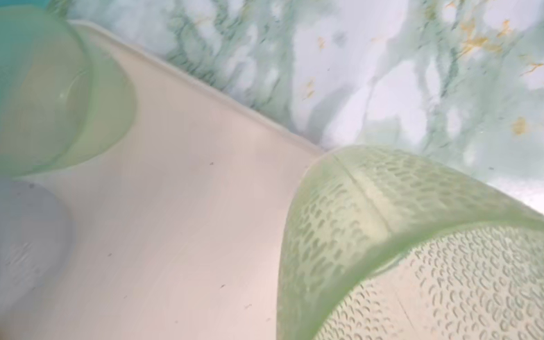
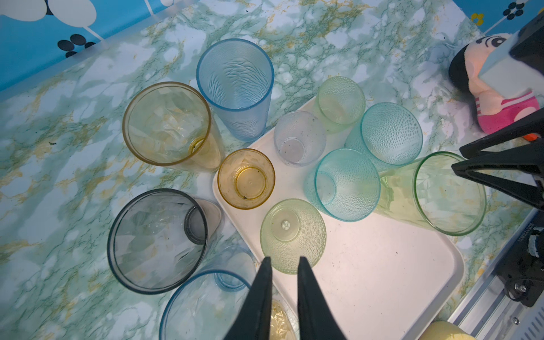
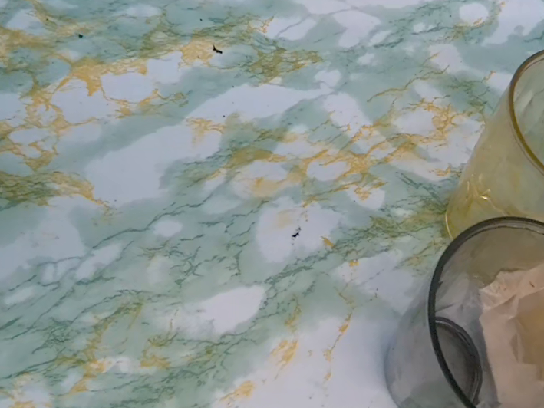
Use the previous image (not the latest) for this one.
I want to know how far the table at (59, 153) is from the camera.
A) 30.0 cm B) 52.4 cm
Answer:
A
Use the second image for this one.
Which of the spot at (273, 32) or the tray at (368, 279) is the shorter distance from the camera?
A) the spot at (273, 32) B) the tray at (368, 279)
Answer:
B
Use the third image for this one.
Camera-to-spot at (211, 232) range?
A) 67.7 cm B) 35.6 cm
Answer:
B
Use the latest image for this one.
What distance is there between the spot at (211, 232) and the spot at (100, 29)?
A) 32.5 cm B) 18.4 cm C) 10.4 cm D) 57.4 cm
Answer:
B
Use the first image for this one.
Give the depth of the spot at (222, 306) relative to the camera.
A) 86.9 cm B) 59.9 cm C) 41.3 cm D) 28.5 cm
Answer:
D
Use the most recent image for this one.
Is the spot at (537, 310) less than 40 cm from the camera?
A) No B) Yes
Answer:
B
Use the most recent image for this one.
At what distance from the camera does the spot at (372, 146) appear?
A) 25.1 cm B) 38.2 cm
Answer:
B
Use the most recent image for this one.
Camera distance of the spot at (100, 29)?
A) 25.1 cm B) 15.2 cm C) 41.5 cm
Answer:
C
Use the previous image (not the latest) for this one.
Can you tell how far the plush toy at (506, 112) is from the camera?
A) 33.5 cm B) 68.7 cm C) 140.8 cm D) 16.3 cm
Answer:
A
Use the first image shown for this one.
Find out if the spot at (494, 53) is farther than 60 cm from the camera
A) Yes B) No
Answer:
B
